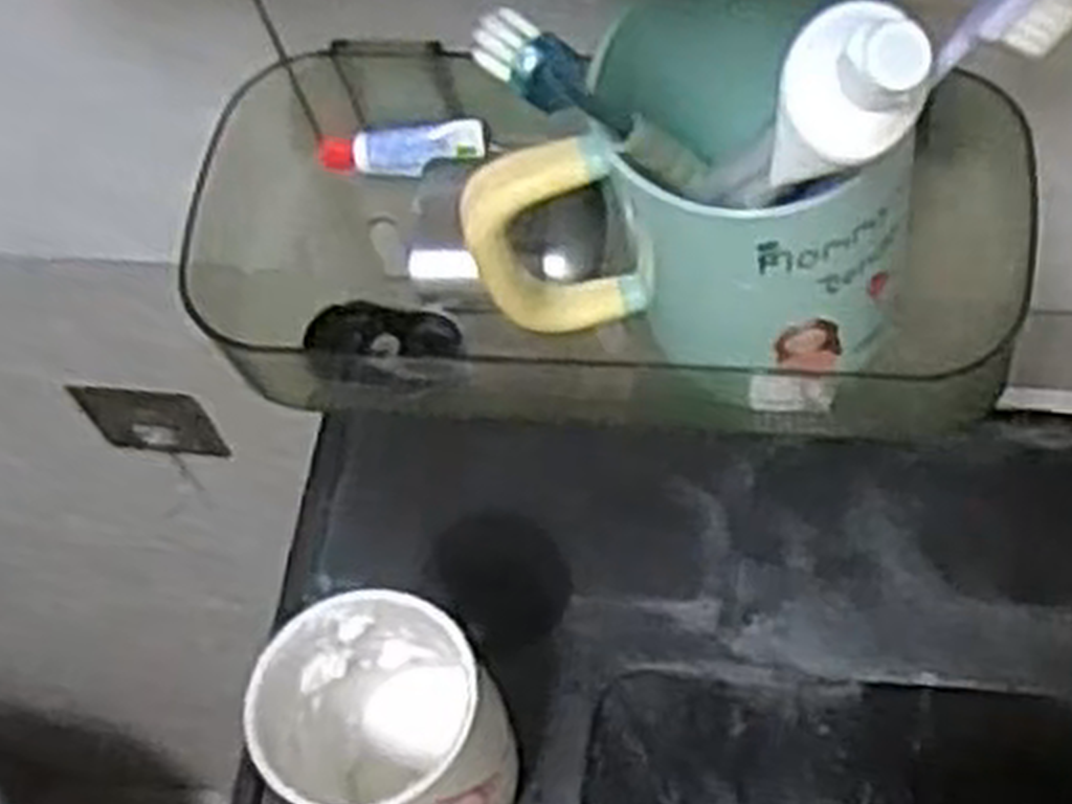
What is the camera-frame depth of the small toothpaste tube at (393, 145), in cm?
48.2
